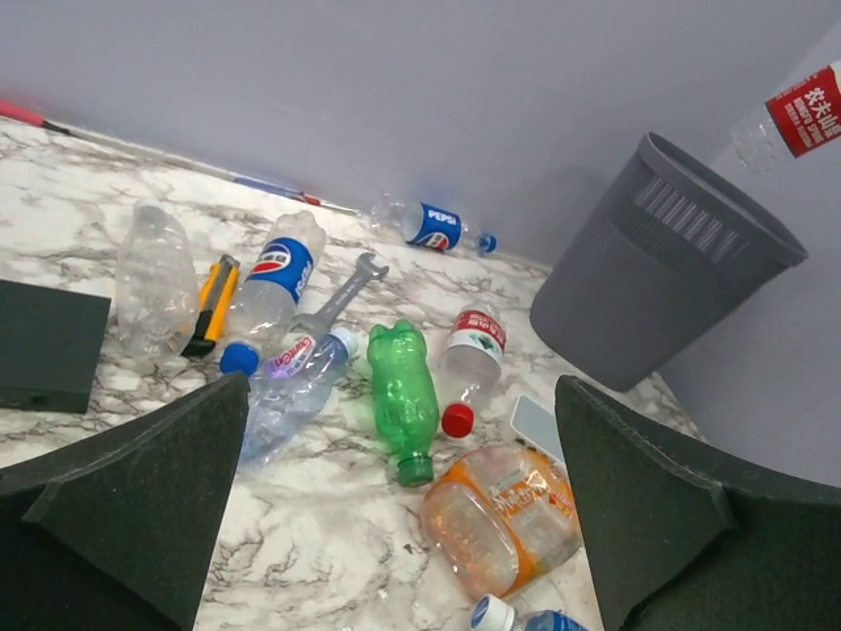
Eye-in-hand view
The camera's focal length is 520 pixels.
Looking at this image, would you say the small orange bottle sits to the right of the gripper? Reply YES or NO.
YES
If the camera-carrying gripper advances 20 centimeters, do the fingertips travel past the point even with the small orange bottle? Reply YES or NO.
YES
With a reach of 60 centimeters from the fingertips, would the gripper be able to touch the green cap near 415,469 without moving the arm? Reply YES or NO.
YES
